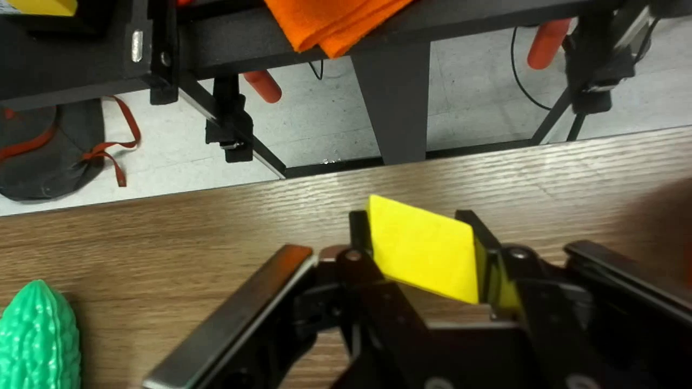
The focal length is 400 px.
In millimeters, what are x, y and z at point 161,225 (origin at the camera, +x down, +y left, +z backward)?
(18, 118, -252)

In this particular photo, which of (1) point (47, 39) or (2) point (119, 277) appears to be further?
(1) point (47, 39)

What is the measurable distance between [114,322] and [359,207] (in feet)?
0.55

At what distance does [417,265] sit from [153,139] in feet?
3.73

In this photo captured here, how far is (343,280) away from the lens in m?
0.12

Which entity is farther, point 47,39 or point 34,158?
point 34,158

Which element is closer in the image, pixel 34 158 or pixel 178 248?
pixel 178 248

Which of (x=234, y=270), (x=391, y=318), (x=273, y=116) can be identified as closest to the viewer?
(x=391, y=318)

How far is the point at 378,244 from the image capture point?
0.488 feet

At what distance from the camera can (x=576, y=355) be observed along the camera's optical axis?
7.7 cm

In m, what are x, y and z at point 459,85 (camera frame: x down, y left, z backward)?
(-0.267, -0.267, -0.956)

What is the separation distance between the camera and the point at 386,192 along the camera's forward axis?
232mm

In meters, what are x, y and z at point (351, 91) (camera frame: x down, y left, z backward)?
(-0.272, -0.007, -1.030)

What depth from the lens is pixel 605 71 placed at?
0.24m

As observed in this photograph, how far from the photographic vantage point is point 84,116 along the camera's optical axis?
109.6 centimetres

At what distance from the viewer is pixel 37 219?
0.27 meters

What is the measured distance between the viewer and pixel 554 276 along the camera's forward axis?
0.404 ft

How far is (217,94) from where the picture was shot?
30.2 cm

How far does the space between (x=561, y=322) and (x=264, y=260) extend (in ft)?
0.58

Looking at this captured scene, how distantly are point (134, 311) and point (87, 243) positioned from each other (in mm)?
57

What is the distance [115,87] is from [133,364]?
0.623ft

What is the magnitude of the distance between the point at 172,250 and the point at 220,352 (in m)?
0.18

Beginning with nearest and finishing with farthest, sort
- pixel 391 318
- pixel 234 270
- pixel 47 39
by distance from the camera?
pixel 391 318 < pixel 234 270 < pixel 47 39
